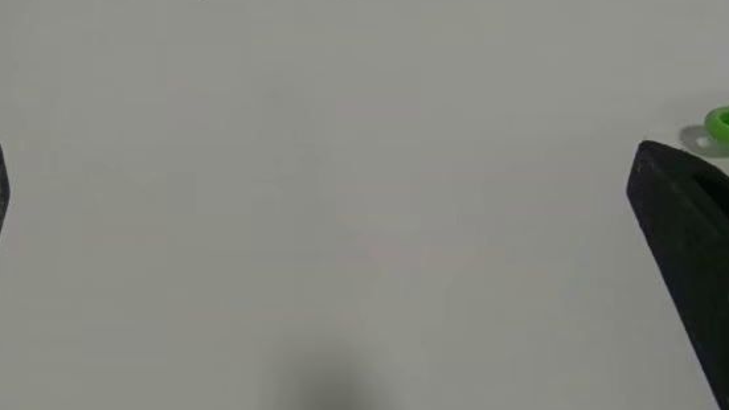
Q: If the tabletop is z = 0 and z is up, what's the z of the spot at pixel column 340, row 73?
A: 0 millimetres
